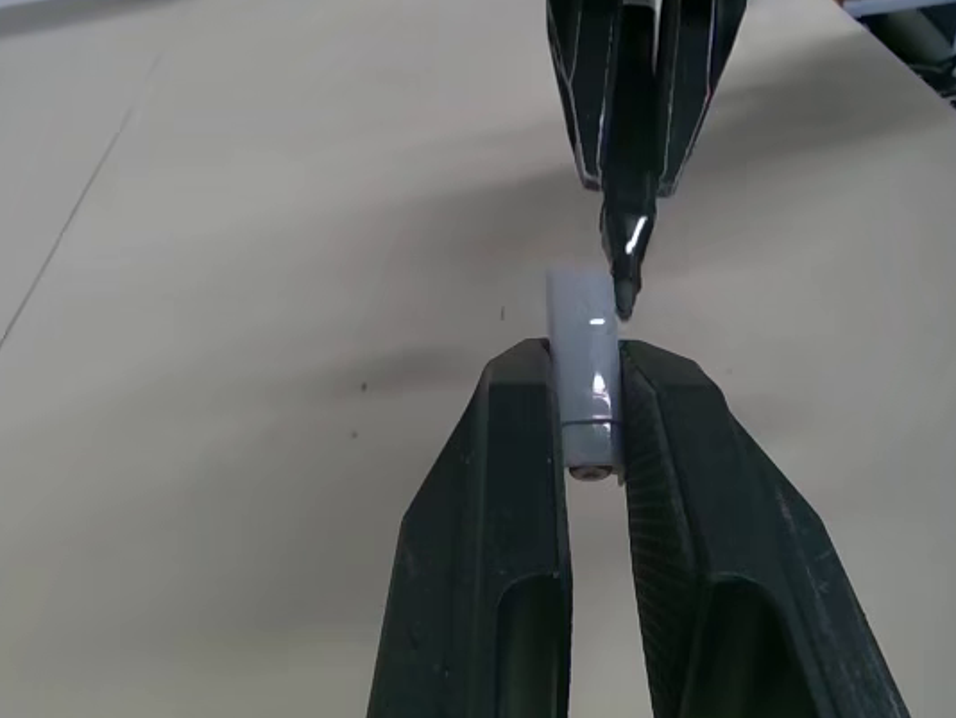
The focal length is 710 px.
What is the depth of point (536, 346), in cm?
9.5
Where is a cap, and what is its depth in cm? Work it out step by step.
Position in the image: (580, 355)
Opposite edges: (578, 267), (597, 479)
Size in pixels = √((597 − 578)² + (479 − 267)²) = 213 px
Real size ≈ 2.8 cm
Depth = focal length × real size / size in pixels = 710 × 2.8 / 213 = 9.3 cm
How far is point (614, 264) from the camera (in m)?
0.113
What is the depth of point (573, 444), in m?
0.087
